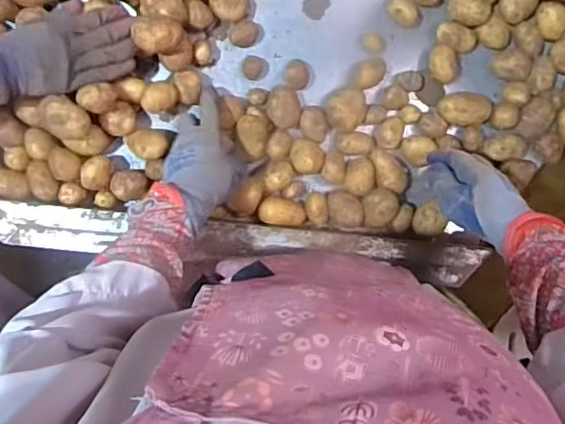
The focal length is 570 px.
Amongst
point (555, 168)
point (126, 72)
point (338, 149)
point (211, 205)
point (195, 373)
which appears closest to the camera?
point (195, 373)

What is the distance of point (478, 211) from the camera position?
0.56 m

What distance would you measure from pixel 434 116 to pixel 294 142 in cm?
18.1

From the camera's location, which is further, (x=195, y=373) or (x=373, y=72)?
(x=373, y=72)

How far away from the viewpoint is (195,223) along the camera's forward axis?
1.839ft

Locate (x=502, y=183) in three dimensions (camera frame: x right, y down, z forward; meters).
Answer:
(0.223, -0.029, 0.580)

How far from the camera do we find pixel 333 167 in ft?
2.33

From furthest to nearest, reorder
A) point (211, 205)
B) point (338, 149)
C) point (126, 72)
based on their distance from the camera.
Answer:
point (338, 149)
point (126, 72)
point (211, 205)

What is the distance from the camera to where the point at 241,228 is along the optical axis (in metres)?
0.67

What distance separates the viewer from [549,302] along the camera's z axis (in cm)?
49.2

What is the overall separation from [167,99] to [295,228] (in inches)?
8.33

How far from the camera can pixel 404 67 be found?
73.5cm

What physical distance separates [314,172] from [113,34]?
0.28 meters

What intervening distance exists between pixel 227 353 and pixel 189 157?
13.77 inches

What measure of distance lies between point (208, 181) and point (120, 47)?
0.611 ft

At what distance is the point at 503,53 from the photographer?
2.373 ft

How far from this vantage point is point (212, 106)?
0.65 m

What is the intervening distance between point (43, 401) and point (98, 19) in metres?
0.46

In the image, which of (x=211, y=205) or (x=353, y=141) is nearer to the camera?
(x=211, y=205)

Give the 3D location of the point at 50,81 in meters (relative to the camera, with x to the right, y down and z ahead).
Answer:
(-0.249, -0.140, 0.613)

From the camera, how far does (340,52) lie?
72.5 cm

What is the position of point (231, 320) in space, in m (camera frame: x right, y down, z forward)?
(-0.029, 0.061, 0.323)

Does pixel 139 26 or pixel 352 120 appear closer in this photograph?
pixel 139 26
